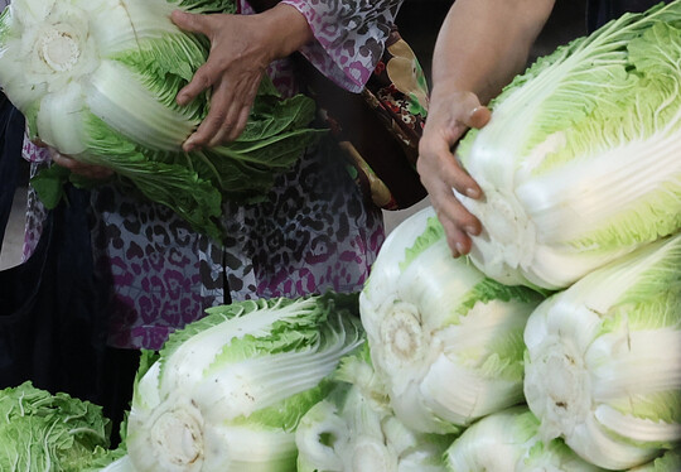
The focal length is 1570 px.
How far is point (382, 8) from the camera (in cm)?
186.0
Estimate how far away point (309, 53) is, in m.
1.869
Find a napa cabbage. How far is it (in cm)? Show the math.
Position in the image: (443, 331)
Edge pixels: (402, 222), (473, 419)
Size in pixels = sqrt((473 - 402)^2 + (419 - 222)^2) = 209 px
Physical size ≈ 18.0 cm
Depth = focal length * physical size / size in pixels = 1570 * 18.0 / 209 = 135.2 cm
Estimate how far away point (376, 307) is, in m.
1.414
